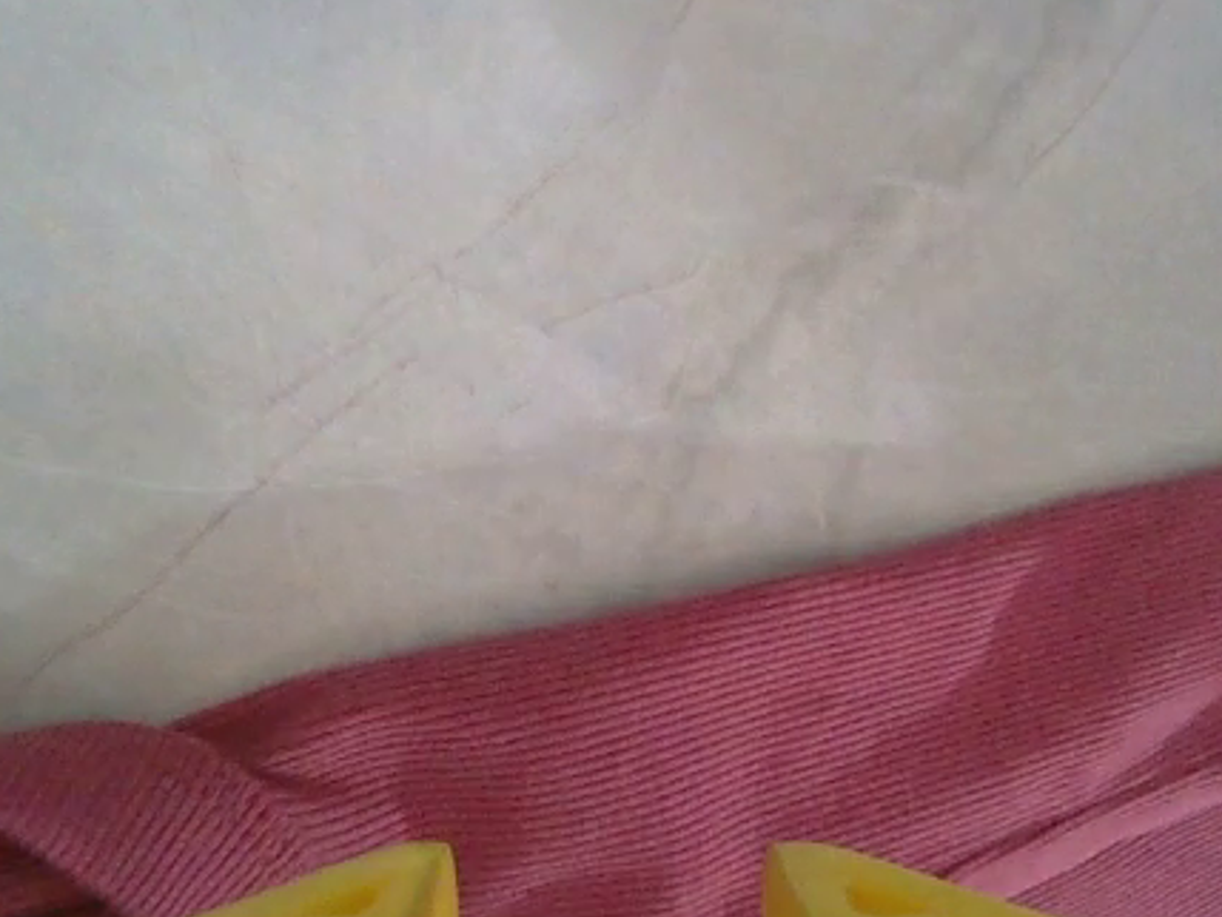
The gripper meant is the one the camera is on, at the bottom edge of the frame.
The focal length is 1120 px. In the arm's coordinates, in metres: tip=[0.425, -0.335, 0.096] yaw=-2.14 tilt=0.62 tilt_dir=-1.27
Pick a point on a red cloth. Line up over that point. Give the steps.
Red cloth: at (1203, 716)
Spot straight below the gripper: (417, 750)
Gap right in the picture ≈ 0.151 m
Gap up in the picture ≈ -0.010 m, ignoring height (the point only appears above the landing spot because of the viewpoint)
Picture right, in the arm's axes = (cos(yaw), sin(yaw)) = (cos(-2.14), sin(-2.14)) = (-0.539, -0.842)
Picture up, in the arm's axes = (-sin(yaw), cos(yaw)) = (0.842, -0.539)
Move = gap right · picture right + gap up · picture up = 0.151 · (-0.539, -0.842) + (-0.010) · (0.842, -0.539) = (-0.090, -0.122) m
Goal = tip + move = (0.425, -0.335) + (-0.090, -0.122) = (0.335, -0.457) m
Length of the move = √((-0.090)² + (-0.122)²) = 0.152 m
Lined up to begin with (within 0.02 m)? 0.152 ≥ 0.02, so no
